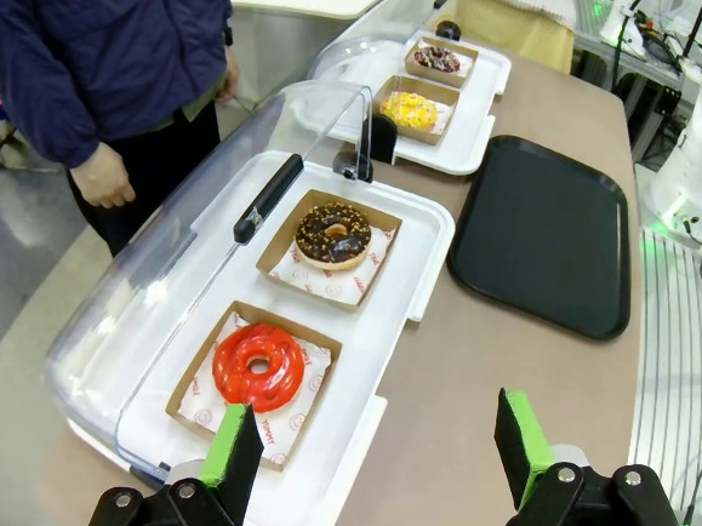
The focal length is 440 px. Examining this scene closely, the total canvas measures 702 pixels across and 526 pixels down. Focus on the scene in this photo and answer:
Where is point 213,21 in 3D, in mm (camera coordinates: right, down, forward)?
(-228, -409, 640)

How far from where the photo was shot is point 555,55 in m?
1.25

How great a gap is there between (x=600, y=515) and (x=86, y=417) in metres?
0.33

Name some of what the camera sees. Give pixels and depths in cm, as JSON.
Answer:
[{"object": "black tray", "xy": [543, 233], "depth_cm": 59.3}]

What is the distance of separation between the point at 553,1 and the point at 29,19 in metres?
1.51

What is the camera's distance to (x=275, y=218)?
22.76 inches

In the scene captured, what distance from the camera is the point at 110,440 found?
273mm

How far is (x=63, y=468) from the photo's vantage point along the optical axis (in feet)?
1.22

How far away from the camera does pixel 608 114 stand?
0.81m

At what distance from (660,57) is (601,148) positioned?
950 millimetres

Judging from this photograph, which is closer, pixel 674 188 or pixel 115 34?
pixel 115 34

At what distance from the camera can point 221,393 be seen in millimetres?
411

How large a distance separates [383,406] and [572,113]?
72.1cm

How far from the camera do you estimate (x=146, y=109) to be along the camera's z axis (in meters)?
0.63

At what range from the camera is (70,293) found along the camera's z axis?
1.50 m

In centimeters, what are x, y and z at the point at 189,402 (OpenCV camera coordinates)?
(-16.8, 14.5, 42.1)

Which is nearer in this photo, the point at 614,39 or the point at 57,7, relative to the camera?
the point at 57,7

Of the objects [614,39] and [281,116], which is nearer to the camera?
[281,116]
